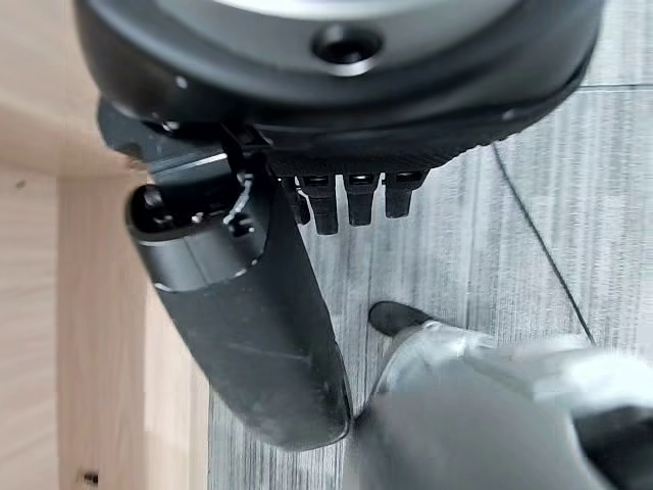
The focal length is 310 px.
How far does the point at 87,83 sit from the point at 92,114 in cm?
5.8

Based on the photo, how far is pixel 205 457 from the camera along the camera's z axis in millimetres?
626

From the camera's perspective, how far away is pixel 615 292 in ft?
1.602

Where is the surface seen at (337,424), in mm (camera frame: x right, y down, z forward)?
(3, 54, 97)

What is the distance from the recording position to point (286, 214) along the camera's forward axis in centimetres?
6.5

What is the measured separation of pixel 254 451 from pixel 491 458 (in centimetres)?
62.2

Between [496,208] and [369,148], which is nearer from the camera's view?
[369,148]

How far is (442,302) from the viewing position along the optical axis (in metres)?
0.538

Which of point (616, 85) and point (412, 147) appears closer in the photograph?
point (412, 147)

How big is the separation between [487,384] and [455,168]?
1.522ft

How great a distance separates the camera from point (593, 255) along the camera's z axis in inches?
19.47

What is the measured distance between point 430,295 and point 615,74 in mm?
460

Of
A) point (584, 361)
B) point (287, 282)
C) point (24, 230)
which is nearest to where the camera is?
point (287, 282)

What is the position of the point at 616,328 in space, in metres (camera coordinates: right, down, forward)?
(0.465, 0.119, 0.488)

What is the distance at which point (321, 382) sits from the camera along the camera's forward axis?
0.083 metres

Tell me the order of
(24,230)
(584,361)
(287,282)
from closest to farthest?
1. (287,282)
2. (584,361)
3. (24,230)

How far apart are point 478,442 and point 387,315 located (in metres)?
0.401

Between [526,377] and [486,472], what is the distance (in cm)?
5.2

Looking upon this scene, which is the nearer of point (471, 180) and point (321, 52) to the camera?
point (321, 52)

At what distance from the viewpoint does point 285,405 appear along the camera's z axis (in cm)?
8.3

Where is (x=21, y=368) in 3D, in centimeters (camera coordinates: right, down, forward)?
(-47.0, 17.7, 46.6)

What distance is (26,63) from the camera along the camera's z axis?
0.797ft

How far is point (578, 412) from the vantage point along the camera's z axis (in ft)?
0.372
